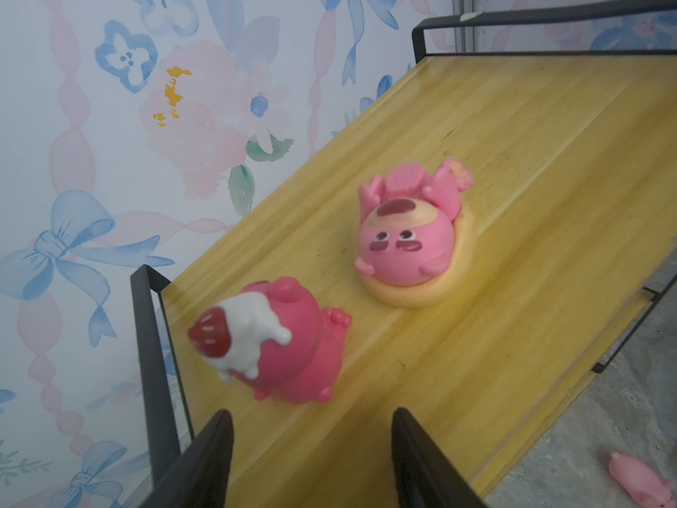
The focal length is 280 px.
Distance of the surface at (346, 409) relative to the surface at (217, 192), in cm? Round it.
40
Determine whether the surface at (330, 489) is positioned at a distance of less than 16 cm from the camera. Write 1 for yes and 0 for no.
1
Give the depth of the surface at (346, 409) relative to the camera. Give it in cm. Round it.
11
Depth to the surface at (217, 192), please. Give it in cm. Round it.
42
